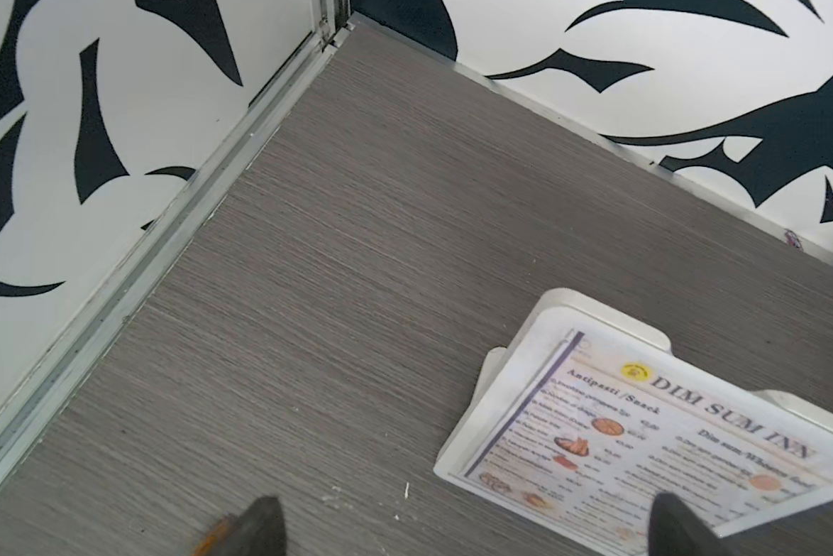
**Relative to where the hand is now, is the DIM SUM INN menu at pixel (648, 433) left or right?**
right

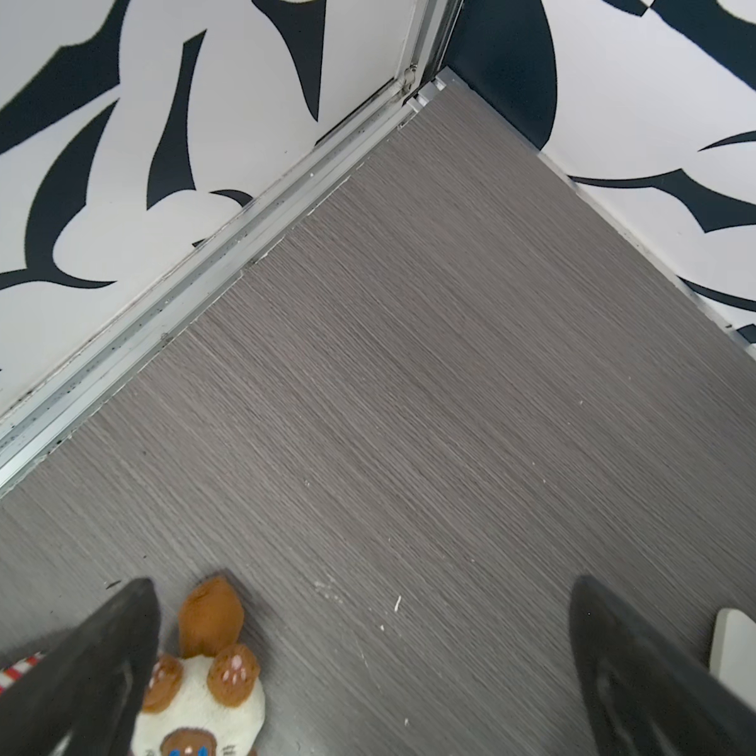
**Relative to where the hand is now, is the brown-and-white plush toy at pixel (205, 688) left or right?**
left

